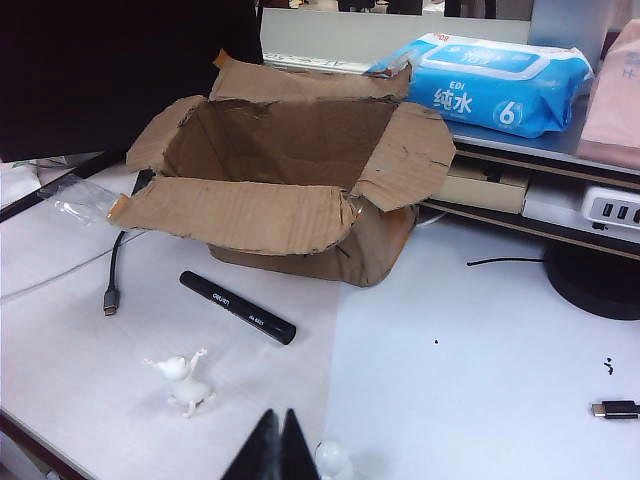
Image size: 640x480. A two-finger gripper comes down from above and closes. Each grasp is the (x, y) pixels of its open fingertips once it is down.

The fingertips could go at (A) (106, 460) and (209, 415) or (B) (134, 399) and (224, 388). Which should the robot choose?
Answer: B

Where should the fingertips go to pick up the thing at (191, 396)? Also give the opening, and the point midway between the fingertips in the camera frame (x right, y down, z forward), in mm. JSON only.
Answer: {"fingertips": [[144, 405], [216, 378]], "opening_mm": 52, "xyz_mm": [-105, 111, 332]}

